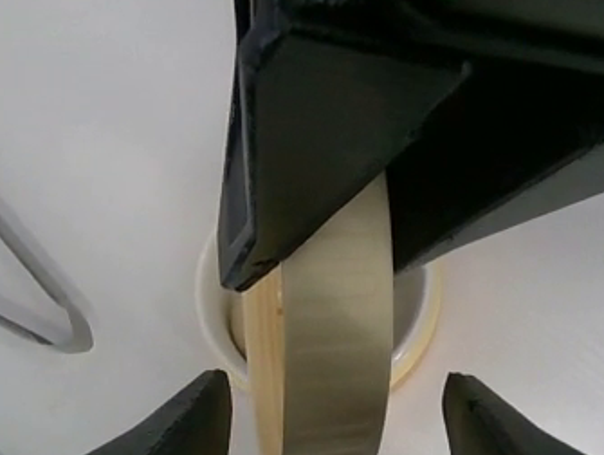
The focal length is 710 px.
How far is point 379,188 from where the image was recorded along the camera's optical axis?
5.02 inches

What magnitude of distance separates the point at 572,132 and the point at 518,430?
0.047 metres

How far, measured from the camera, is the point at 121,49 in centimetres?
45.3

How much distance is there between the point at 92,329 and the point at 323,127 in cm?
34.1

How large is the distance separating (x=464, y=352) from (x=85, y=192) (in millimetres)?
236

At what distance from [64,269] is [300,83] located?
1.199 feet

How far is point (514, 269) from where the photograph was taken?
358 mm

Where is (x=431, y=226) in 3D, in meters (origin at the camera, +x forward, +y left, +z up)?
(0.121, -0.022, 0.000)

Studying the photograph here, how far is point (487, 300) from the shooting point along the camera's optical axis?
1.163 ft

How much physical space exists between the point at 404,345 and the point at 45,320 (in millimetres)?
211

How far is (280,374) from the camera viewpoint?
130 millimetres

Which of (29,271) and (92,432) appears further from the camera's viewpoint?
(29,271)

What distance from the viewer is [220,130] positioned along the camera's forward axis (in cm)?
41.9

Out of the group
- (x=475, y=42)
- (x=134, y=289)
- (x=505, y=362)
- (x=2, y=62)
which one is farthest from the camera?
(x=2, y=62)

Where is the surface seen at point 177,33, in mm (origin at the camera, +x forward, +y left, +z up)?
(450, 75, 117)

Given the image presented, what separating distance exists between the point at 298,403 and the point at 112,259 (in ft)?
0.972

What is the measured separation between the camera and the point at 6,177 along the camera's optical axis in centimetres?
43.6

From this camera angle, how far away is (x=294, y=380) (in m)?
0.125

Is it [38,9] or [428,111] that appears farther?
[38,9]

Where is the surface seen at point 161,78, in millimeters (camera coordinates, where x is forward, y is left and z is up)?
(440, 84, 88)

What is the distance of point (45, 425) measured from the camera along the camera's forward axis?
377 millimetres

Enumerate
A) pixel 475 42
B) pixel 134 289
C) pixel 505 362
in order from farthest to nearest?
pixel 134 289
pixel 505 362
pixel 475 42

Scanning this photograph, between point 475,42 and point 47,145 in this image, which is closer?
point 475,42
